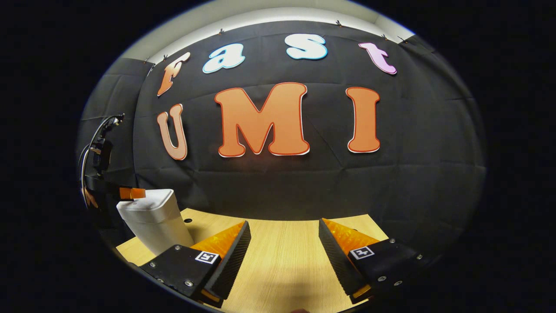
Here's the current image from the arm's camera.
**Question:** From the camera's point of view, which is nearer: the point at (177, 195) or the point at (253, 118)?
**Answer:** point at (253, 118)

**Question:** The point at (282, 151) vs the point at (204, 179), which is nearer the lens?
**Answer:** point at (282, 151)

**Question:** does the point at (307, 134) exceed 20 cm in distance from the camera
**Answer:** yes

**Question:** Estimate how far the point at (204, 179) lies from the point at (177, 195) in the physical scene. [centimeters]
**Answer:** 31

